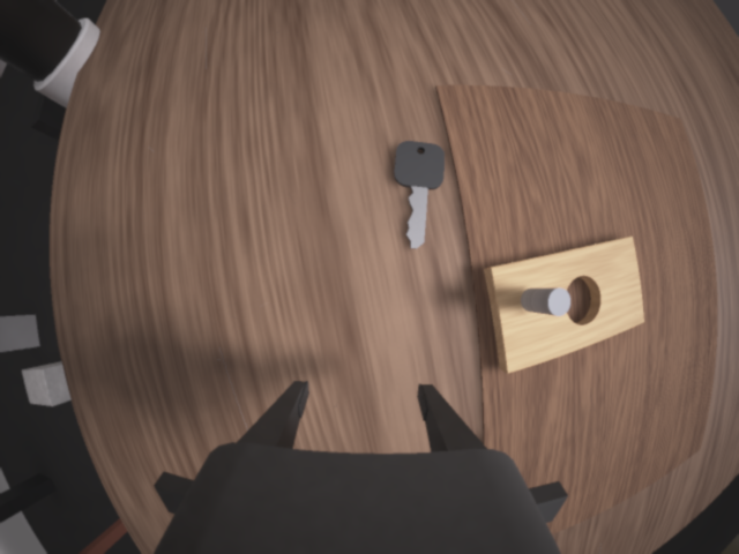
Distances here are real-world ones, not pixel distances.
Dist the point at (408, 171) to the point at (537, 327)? 94 millimetres.
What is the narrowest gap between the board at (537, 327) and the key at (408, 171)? 31 millimetres.
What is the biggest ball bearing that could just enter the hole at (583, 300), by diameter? 25 millimetres.
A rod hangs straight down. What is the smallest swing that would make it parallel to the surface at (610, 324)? 90 deg.
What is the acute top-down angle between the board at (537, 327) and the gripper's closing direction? 13 deg.
